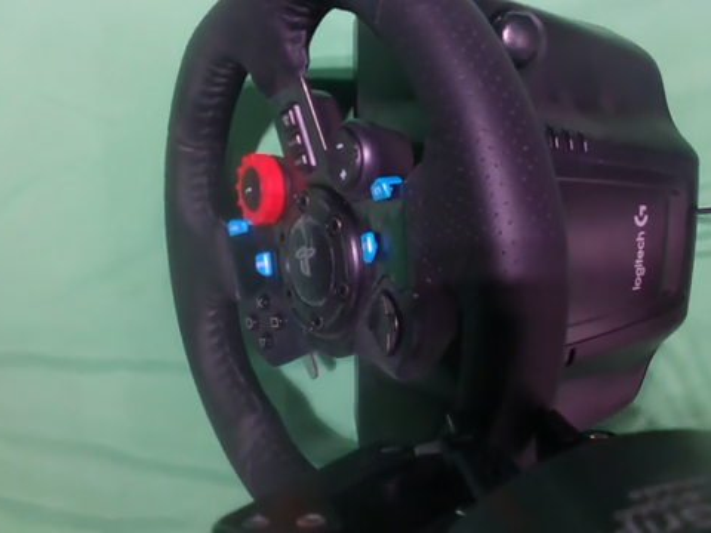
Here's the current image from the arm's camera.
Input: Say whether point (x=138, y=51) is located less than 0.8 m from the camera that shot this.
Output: yep
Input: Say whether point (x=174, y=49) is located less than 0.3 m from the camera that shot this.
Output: nope
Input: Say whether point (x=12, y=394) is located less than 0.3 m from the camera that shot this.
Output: nope
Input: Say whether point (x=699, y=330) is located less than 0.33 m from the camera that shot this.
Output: nope
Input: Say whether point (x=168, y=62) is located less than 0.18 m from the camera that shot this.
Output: nope
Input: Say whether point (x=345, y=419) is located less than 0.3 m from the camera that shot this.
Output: nope
